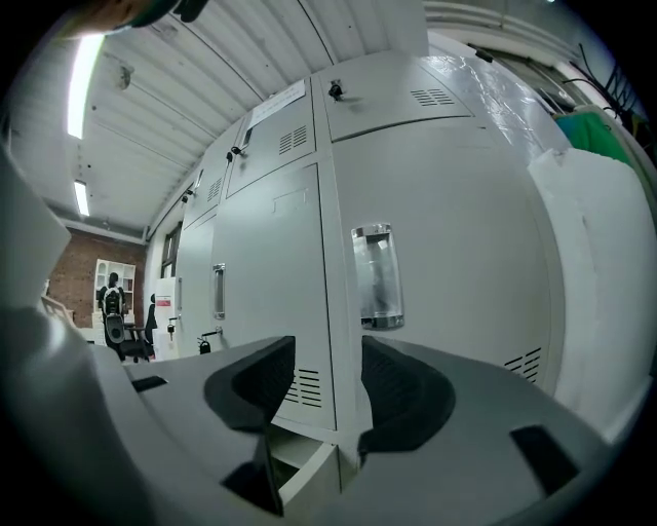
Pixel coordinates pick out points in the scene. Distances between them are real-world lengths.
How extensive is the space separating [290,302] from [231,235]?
0.660ft

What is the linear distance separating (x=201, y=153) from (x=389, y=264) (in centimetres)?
253.4

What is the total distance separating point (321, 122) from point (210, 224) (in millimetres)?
361

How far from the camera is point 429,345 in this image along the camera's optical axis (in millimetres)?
131

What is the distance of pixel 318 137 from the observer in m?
0.248

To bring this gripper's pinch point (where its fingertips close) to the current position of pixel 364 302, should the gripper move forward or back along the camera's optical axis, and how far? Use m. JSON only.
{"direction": "forward", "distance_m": 0.051}

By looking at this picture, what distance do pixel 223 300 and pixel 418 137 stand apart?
42.9 centimetres

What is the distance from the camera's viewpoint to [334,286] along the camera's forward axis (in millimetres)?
189

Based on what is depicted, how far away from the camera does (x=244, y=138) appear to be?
1.241 feet

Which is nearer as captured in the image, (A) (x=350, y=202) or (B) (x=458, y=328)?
(B) (x=458, y=328)

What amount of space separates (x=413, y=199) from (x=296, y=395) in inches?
12.07

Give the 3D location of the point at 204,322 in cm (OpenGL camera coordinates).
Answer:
(-28.8, -14.8, -30.4)

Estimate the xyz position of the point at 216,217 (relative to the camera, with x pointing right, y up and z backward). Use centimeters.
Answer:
(-27.9, 11.2, -34.4)

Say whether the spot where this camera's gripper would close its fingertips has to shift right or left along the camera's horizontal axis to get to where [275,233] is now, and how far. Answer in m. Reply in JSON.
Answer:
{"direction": "left", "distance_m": 0.072}

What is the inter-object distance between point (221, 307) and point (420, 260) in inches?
13.16

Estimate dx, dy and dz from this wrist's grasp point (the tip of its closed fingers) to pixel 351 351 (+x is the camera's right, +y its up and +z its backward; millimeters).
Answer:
(39, -56, -61)

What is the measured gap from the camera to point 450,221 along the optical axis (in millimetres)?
141

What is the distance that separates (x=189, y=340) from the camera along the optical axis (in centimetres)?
33.6

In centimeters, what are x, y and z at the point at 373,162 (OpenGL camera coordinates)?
(6.9, 13.8, -19.2)

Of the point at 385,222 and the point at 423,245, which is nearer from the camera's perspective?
the point at 423,245

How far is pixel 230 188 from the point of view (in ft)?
1.121

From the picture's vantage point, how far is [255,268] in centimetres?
24.6

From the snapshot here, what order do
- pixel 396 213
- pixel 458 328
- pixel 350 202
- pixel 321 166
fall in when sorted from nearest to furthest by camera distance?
pixel 458 328 < pixel 396 213 < pixel 350 202 < pixel 321 166

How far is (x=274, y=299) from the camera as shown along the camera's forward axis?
220mm

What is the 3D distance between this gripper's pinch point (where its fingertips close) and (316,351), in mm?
101

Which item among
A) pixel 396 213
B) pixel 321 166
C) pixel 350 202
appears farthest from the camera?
pixel 321 166
